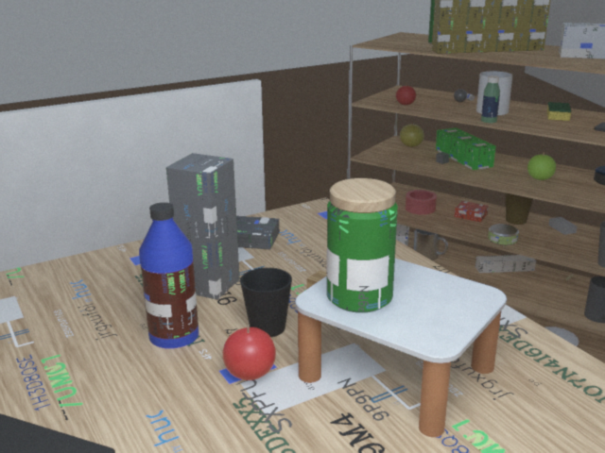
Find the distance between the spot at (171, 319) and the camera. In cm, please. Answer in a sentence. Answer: From the viewpoint of this photo, the spot at (171, 319) is 90.9 centimetres away.
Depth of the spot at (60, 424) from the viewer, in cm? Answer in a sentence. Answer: From the viewpoint of this photo, the spot at (60, 424) is 79.0 centimetres away.
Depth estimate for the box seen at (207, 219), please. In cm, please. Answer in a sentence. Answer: The camera sees the box seen at (207, 219) at a depth of 99.2 centimetres.
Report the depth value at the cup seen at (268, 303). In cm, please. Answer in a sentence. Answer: In camera coordinates, the cup seen at (268, 303) has a depth of 91.8 centimetres.
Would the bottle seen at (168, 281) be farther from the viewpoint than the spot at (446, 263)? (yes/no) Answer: No.
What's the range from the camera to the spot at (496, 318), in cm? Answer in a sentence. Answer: The distance between the lens and the spot at (496, 318) is 83.9 centimetres.
